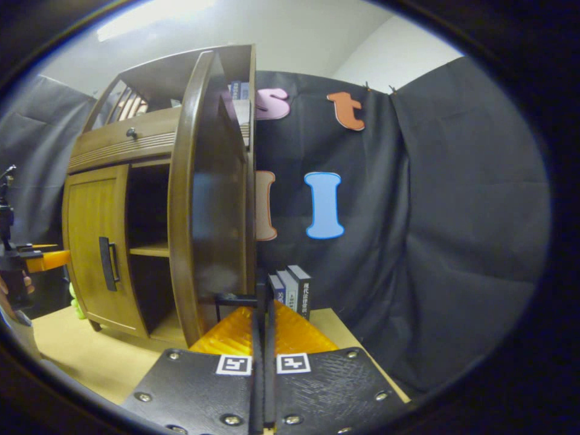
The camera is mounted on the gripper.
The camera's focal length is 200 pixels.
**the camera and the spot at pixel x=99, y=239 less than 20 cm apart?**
No.

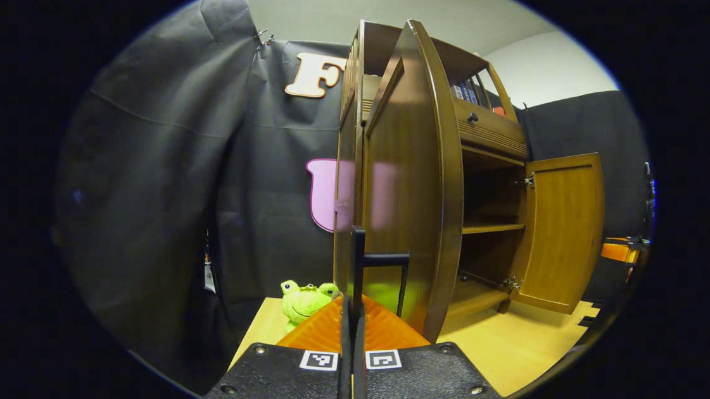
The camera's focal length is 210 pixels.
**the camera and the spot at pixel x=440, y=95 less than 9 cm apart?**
No.

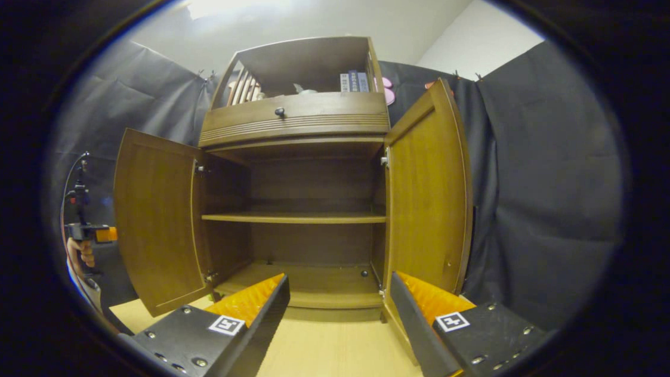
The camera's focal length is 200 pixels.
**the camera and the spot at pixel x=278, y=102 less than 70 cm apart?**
Yes.

